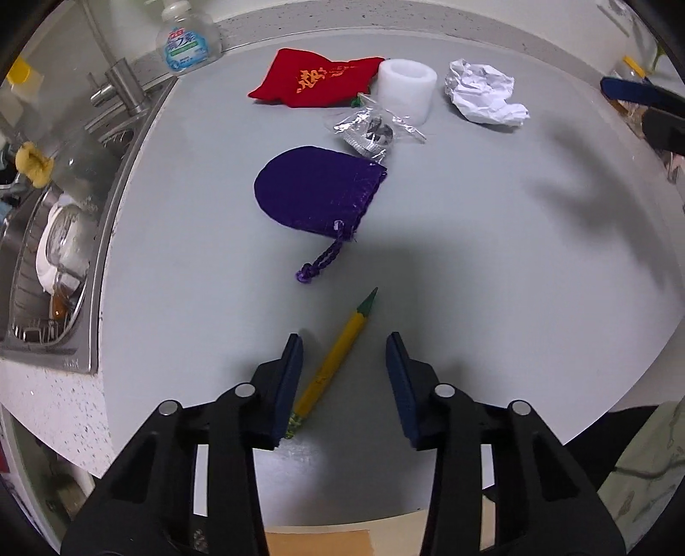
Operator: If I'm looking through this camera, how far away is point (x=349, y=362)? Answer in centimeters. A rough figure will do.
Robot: Roughly 13 centimeters from the viewpoint.
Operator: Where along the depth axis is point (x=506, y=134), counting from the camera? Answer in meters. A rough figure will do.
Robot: It's 0.18 meters away.
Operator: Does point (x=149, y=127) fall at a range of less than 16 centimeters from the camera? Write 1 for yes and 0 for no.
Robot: 0
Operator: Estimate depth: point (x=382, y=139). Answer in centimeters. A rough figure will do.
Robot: It's about 15 centimeters away.
